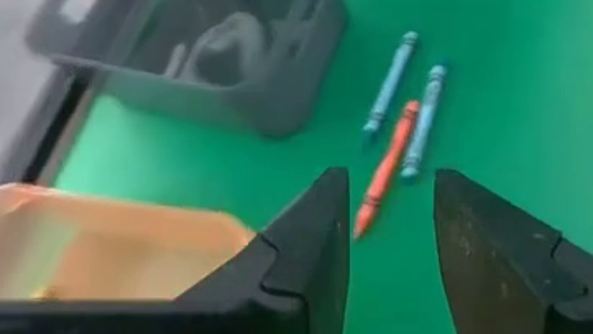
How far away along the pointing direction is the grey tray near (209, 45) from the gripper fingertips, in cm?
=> Approximately 31.8cm
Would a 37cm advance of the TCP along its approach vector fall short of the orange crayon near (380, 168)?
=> No
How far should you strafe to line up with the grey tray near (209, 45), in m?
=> Left by 0.120m
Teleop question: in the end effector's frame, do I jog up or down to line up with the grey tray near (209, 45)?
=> Down
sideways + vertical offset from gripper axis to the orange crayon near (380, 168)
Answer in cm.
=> Right by 1.1cm / down by 9.7cm
